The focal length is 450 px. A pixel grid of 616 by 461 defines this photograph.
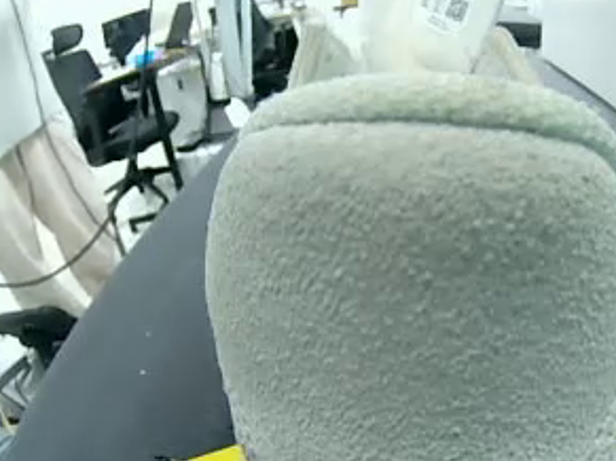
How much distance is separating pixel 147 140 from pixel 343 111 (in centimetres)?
224.4

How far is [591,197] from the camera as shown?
1.87 inches

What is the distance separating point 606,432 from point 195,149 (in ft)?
6.70

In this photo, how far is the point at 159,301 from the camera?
231 millimetres

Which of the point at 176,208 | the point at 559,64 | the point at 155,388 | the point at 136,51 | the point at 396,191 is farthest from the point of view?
the point at 136,51

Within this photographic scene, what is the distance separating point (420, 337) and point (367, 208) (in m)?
0.02

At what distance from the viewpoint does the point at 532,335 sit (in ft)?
0.16

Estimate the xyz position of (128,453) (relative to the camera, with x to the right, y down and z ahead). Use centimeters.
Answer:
(-7.6, 8.0, 15.0)

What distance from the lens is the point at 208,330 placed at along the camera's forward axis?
0.20m

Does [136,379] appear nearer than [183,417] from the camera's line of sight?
No

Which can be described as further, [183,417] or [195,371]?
[195,371]

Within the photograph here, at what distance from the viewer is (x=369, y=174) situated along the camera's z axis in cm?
5.4

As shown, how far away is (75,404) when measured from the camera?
179mm

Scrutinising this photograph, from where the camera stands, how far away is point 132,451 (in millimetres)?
150

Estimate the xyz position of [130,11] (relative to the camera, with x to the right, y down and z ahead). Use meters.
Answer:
(-2.114, -2.369, 4.254)

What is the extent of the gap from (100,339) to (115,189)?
245.6cm

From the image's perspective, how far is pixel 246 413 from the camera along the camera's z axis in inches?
2.69

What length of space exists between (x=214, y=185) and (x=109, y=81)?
5.669ft

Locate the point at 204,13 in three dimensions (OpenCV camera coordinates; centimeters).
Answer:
(-57.4, -105.0, 199.7)

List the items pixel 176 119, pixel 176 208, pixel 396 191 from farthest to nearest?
pixel 176 119 → pixel 176 208 → pixel 396 191

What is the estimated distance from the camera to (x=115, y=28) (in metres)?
4.28

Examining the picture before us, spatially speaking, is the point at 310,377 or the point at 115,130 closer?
the point at 310,377

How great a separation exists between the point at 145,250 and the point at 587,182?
11.00 inches
